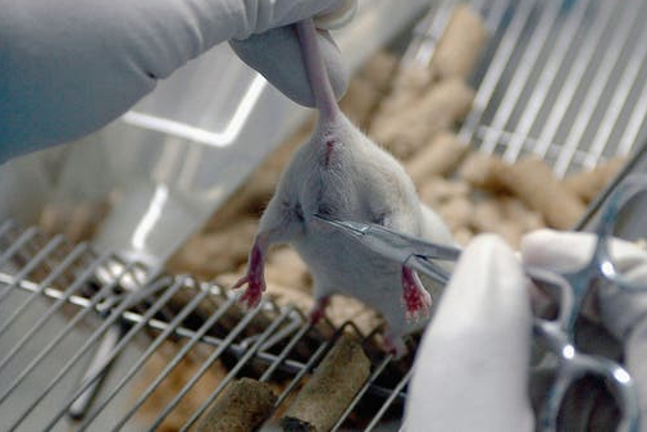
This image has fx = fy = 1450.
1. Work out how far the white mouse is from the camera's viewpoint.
About 36.4 cm.
